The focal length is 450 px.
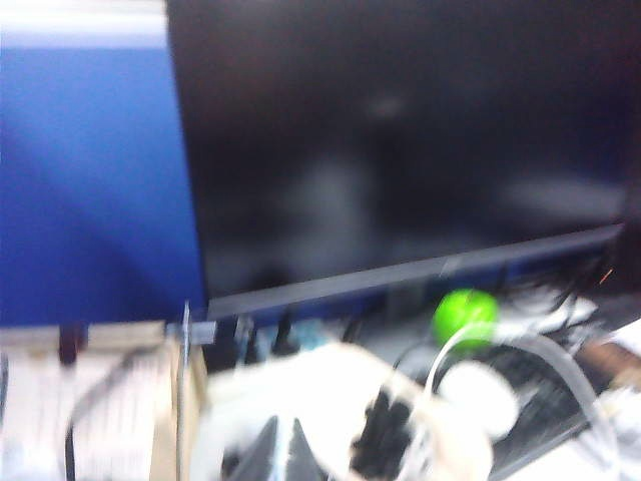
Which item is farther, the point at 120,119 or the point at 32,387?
the point at 120,119

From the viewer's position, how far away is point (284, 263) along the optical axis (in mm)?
498

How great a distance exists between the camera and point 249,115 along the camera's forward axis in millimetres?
435

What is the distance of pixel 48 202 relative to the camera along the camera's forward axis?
1.691ft

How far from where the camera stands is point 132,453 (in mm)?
412

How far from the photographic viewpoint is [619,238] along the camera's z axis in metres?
0.714

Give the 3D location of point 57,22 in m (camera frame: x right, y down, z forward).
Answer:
(-0.276, -0.223, 0.463)

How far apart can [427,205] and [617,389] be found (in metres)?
0.278

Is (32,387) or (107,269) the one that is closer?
(32,387)

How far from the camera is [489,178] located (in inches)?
22.38

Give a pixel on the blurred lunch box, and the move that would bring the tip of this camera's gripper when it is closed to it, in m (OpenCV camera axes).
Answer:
[331,387], offset (0.011, 0.109, 0.366)

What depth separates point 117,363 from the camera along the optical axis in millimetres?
419

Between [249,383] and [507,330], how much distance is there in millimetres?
391

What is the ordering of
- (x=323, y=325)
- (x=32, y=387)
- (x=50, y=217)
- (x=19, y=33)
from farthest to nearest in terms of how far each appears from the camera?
1. (x=323, y=325)
2. (x=50, y=217)
3. (x=19, y=33)
4. (x=32, y=387)

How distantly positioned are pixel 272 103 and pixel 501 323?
0.494m

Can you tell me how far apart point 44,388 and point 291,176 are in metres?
0.301

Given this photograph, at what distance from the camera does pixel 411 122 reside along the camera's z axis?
502mm

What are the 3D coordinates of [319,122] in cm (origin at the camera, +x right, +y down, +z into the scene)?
(-0.9, -12.1, 46.3)
